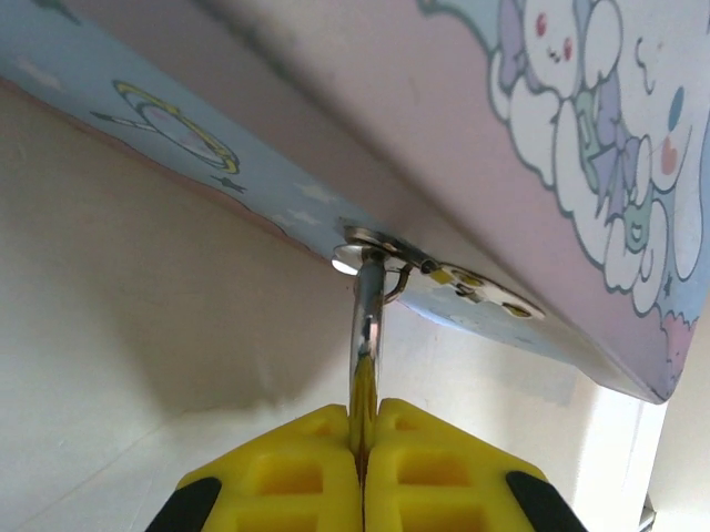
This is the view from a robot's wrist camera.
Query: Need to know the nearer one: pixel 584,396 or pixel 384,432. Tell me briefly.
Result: Should be pixel 384,432.
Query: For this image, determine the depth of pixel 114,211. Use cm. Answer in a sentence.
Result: Its depth is about 8.8 cm.
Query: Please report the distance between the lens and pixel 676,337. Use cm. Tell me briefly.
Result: Roughly 10.7 cm.
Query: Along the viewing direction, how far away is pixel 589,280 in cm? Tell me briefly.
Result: 6.5 cm from the camera.
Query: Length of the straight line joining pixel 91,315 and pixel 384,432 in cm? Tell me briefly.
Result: 6.3 cm or so.
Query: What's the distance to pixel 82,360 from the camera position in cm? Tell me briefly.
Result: About 8.8 cm.
